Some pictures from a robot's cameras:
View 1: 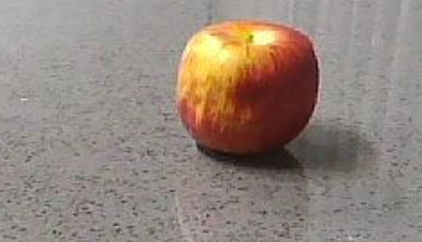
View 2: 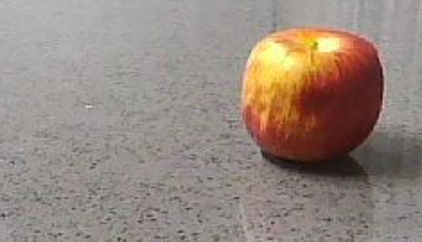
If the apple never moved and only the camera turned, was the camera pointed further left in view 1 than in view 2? no
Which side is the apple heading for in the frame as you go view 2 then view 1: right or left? left
